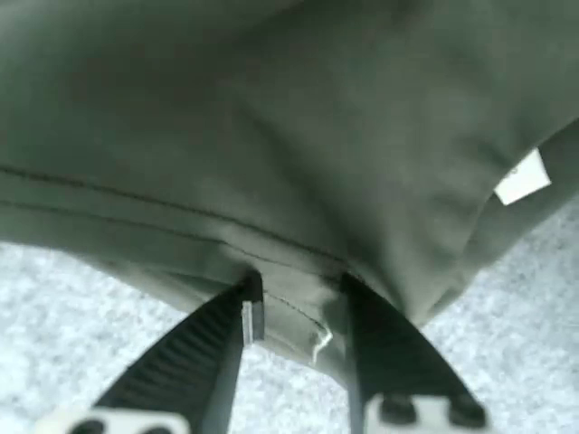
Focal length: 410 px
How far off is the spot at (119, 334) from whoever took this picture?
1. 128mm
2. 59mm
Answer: 1
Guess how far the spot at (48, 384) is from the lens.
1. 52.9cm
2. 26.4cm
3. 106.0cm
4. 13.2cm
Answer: 4
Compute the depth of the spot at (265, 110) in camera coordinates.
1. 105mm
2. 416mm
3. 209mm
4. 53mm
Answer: 1
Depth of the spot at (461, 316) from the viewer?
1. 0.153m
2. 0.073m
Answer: 1
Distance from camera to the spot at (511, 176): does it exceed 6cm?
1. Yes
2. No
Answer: 1
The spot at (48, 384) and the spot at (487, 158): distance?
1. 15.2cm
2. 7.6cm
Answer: 1
